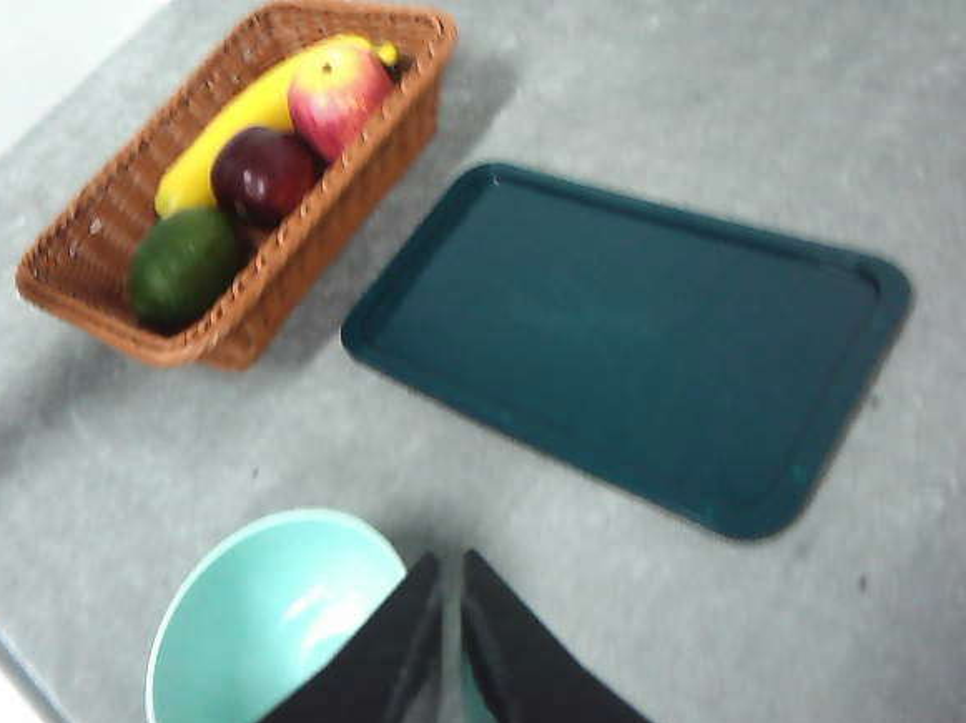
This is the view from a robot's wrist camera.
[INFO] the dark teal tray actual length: 0.265 m.
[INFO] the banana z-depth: 0.508 m.
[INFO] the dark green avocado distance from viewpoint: 0.445 m.
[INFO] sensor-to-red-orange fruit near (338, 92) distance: 0.470 m.
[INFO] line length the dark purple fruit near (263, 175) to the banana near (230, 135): 0.068 m.
